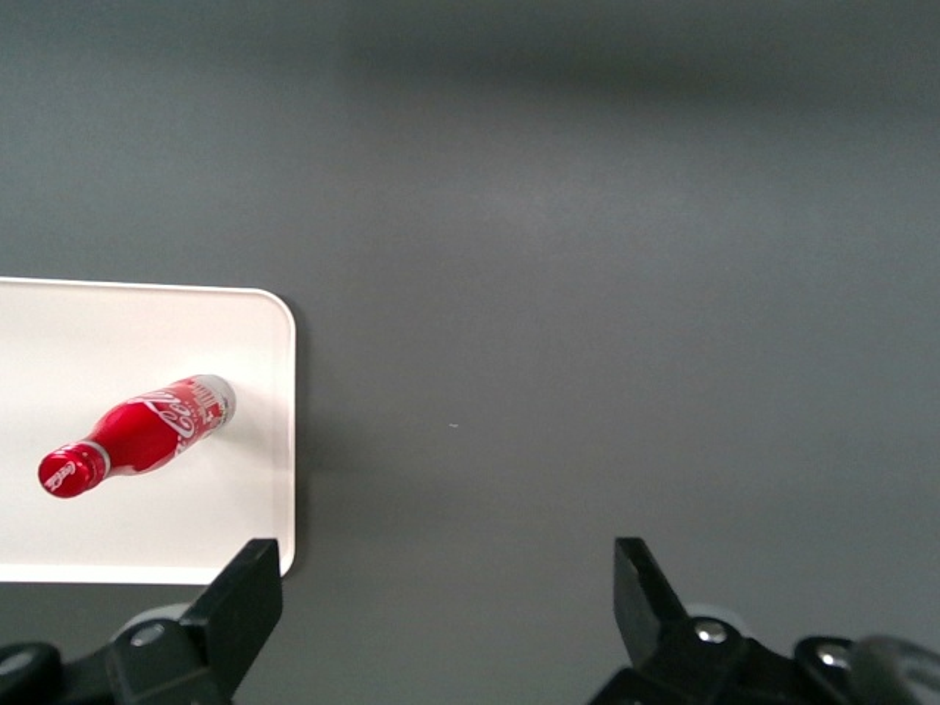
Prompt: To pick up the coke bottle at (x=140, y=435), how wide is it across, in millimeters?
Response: It measures about 49 mm.

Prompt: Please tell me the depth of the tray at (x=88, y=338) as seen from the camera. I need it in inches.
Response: Close to 19.0 in.

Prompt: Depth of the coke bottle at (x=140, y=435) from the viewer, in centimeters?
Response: 36.3 cm from the camera.

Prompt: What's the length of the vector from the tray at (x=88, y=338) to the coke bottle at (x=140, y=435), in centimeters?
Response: approx 17.9 cm

